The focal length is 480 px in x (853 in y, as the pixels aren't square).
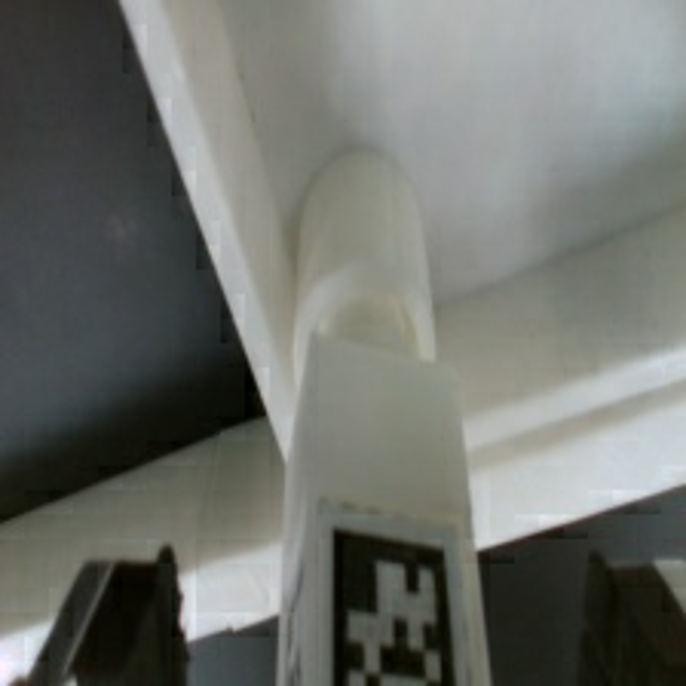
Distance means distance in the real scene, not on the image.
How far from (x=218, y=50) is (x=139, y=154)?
35 mm

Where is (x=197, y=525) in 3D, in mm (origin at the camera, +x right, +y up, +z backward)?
(-46, -32, -149)

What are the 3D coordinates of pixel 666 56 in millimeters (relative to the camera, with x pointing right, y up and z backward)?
(74, 37, -113)

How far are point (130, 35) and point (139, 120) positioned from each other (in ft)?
0.041

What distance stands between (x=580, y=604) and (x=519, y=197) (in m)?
0.137

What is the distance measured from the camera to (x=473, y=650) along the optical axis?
0.078m

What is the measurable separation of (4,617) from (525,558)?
19.0 cm

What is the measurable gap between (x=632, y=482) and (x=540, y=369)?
35mm

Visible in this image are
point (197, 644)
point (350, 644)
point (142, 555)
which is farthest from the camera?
point (197, 644)

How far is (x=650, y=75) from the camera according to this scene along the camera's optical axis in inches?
4.50

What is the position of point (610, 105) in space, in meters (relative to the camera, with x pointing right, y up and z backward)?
(0.063, 0.031, -0.117)

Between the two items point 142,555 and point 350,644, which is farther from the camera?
point 142,555

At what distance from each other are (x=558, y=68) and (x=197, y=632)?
0.140m

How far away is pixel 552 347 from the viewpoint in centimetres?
12.3

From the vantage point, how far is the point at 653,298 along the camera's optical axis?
0.120 metres

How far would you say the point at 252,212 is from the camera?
0.109 meters

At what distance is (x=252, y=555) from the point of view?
5.67 inches

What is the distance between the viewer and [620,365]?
11.6 cm

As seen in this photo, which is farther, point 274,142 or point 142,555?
point 142,555

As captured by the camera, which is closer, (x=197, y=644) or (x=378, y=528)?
(x=378, y=528)

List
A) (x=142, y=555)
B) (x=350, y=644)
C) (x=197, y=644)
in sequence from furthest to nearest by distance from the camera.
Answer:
1. (x=197, y=644)
2. (x=142, y=555)
3. (x=350, y=644)

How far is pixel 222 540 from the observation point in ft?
0.475

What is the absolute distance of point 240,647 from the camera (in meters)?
0.225
